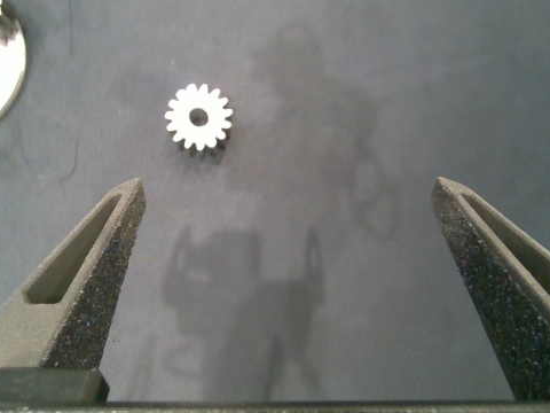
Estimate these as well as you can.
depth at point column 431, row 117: 33.8 cm
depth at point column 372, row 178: 32.6 cm
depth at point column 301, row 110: 32.2 cm
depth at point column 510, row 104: 34.9 cm
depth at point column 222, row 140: 28.9 cm
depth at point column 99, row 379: 6.4 cm
